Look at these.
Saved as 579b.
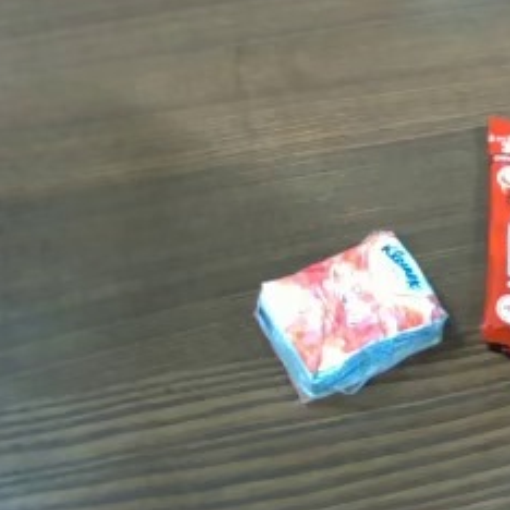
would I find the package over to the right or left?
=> Right
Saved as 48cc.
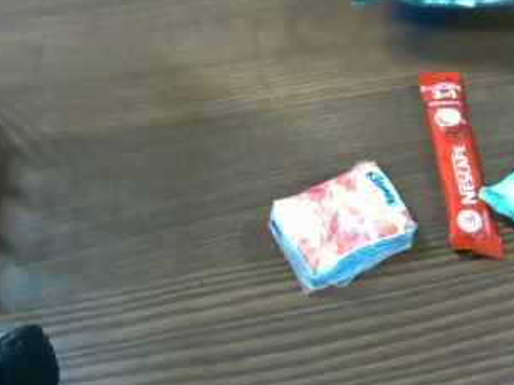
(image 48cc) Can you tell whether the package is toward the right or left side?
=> Right
